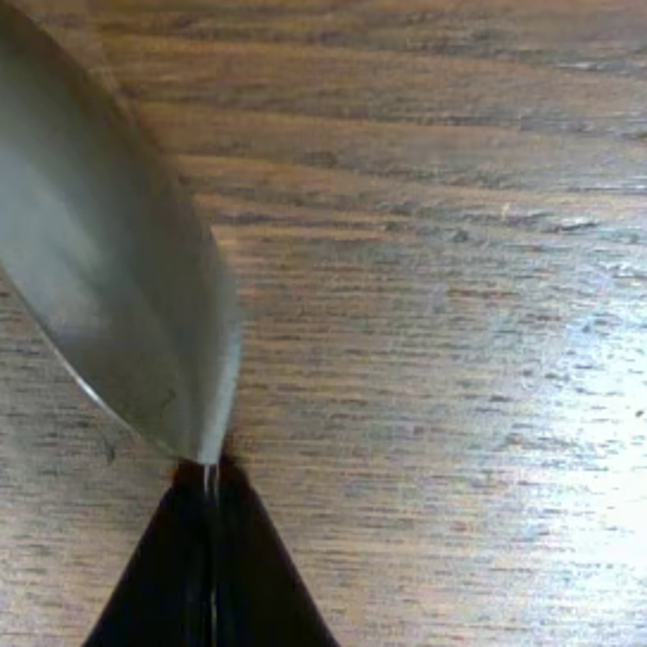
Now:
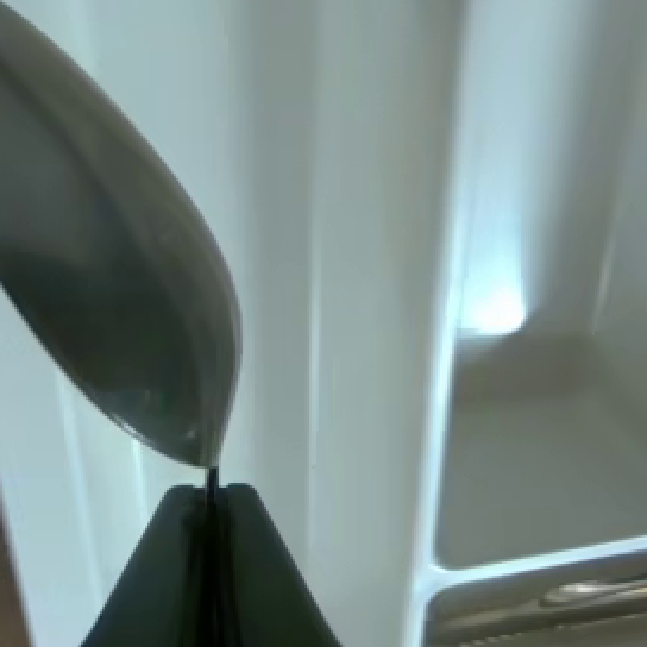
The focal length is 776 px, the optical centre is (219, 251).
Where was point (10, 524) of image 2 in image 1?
out of view
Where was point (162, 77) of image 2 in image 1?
out of view
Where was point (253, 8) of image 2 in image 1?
out of view
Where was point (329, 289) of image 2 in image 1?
out of view
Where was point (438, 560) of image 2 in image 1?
out of view
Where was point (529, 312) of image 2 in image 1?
out of view
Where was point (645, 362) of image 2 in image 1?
out of view
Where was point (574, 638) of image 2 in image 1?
out of view
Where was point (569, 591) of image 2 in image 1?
out of view
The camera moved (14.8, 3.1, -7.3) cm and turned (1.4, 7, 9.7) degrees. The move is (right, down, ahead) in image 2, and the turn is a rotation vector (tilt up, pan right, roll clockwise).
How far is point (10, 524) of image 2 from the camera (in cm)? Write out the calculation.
Same point in image 1: out of view, so can't triangulate
Depth ≈ 15.8 cm
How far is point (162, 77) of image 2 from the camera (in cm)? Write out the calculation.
Same point in image 1: out of view, so can't triangulate
Depth ≈ 17.2 cm
